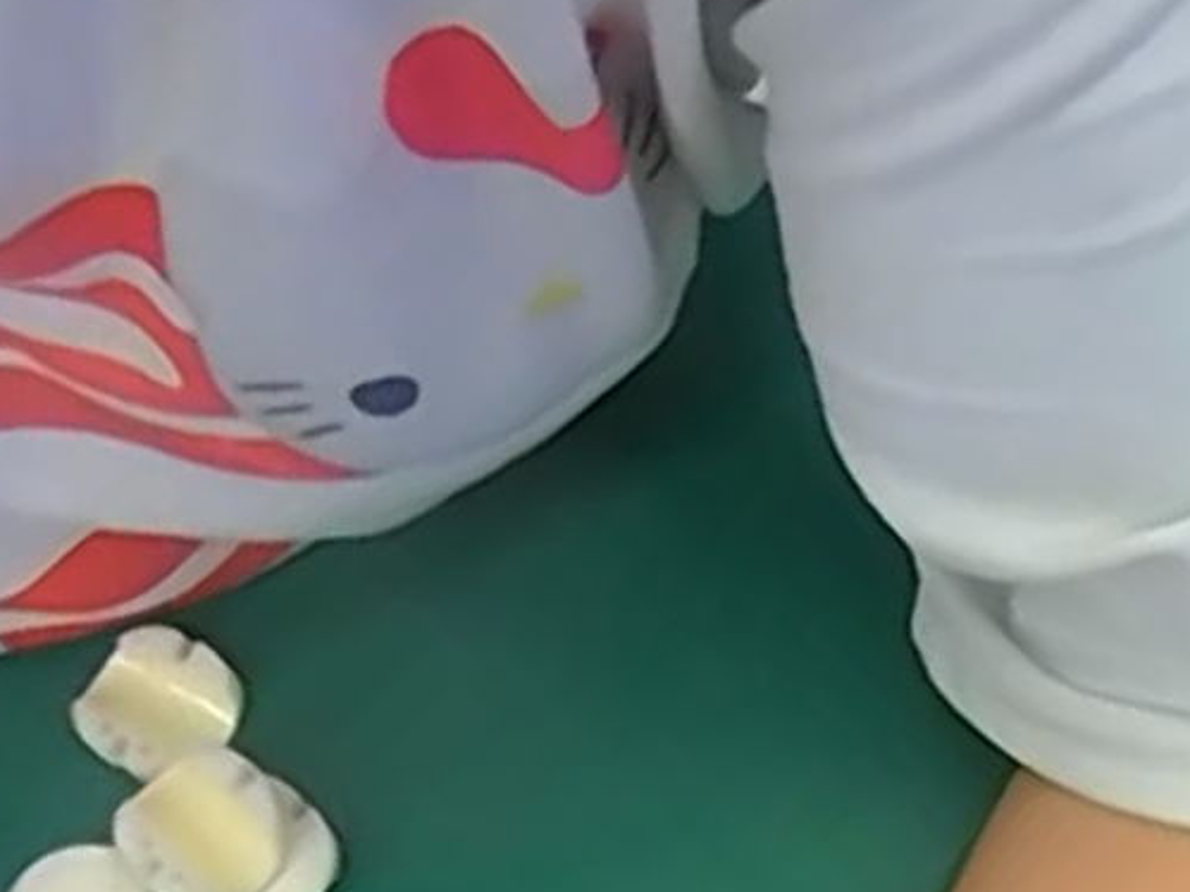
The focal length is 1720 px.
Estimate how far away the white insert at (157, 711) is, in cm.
31.5
